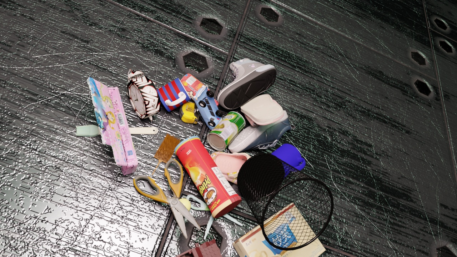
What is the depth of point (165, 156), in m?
0.91
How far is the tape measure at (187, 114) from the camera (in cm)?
100.2
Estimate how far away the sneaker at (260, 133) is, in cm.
102.1
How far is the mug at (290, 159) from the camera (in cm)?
98.7
